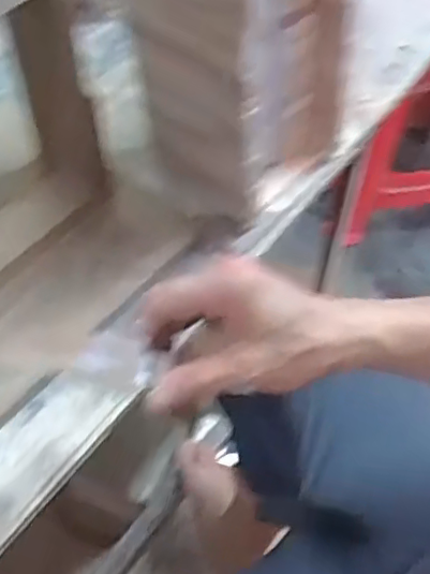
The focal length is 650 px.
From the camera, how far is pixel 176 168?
699mm

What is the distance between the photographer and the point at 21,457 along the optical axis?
0.553 meters

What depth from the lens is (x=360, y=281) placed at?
4.897 ft

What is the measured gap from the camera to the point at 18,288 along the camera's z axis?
620 millimetres

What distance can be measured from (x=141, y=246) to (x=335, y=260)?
0.877m

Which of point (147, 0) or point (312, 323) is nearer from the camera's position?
point (312, 323)

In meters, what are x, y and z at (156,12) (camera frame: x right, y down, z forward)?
(-0.049, -0.232, 0.564)

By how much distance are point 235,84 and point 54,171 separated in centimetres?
20.2

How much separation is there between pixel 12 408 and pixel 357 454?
341 millimetres

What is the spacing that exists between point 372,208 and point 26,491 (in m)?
1.055

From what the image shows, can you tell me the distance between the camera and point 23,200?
63.8 centimetres

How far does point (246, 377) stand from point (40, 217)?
1.109ft

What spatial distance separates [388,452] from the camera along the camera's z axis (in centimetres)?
64.7

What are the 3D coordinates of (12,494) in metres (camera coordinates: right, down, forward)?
(-0.165, 0.170, 0.536)

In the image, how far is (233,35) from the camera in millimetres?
506

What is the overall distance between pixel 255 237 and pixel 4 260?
0.812ft

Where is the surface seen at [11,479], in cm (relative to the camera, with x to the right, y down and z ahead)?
(-16.7, 15.9, 54.4)

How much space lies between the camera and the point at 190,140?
66.5 cm

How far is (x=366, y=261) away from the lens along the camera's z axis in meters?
1.480
